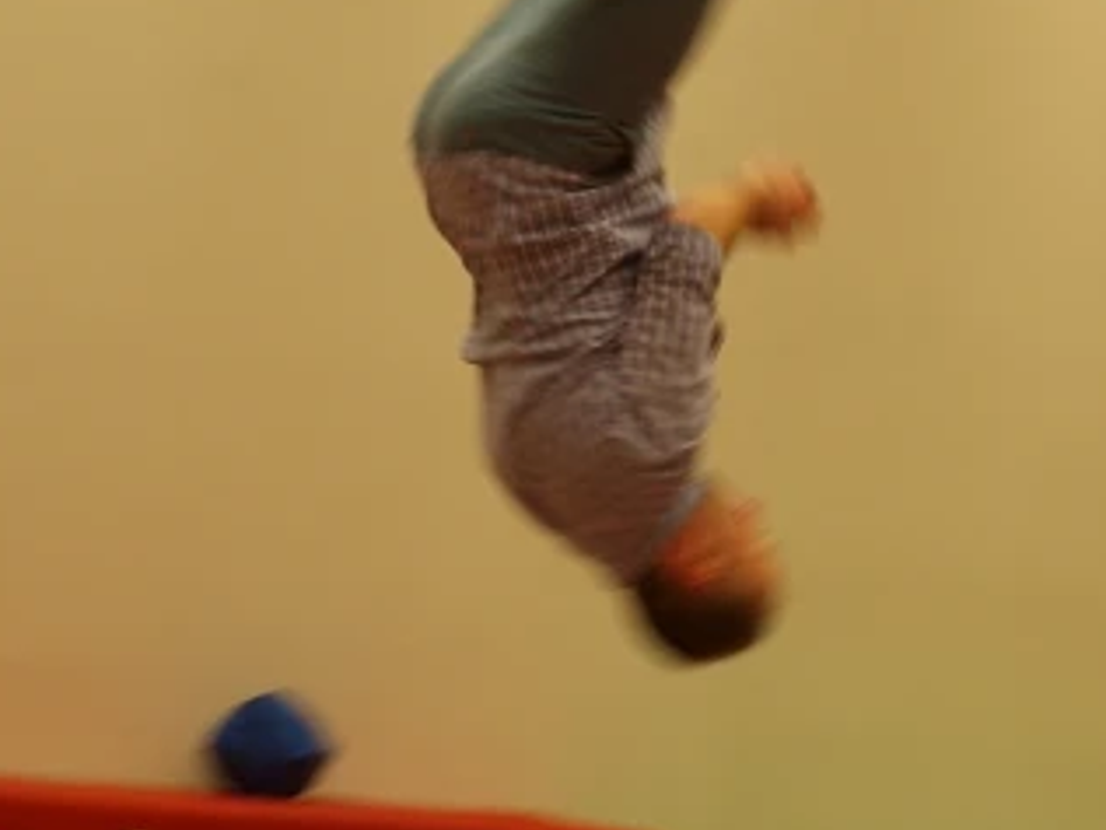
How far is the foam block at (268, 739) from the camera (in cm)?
490.6
